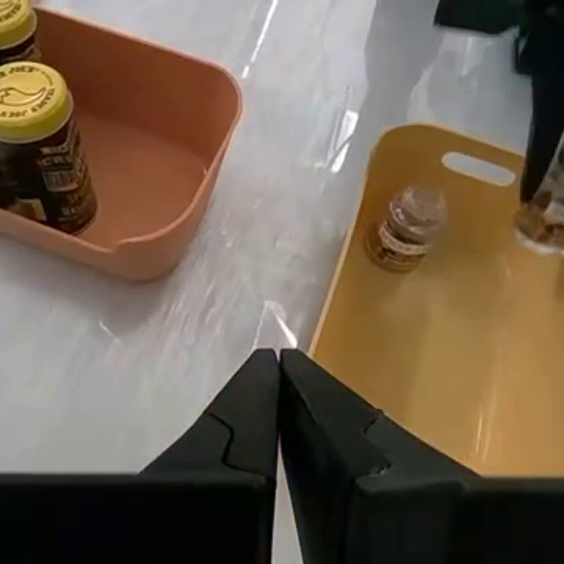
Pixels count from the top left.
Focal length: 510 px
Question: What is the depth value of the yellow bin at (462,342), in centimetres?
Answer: Looks like 34.2 cm.

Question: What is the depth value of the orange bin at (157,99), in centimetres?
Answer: Looks like 36.1 cm.

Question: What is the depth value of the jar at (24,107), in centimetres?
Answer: Looks like 25.8 cm.

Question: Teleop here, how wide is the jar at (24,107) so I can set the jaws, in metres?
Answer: Roughly 0.045 m.

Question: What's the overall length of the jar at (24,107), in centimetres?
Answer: 11.1 cm, roughly.

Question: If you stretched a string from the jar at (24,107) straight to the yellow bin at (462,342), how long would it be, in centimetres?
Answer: Approximately 30.3 cm.

